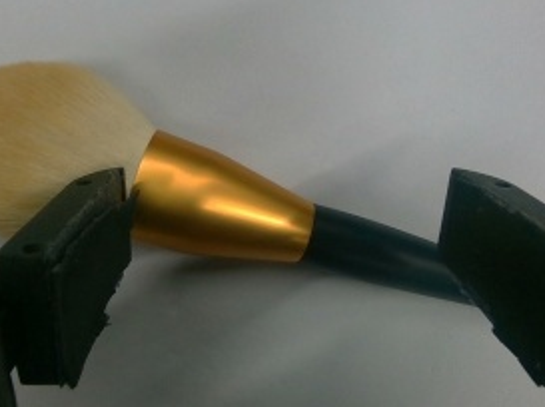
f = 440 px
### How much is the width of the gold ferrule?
Roughly 2 centimeters

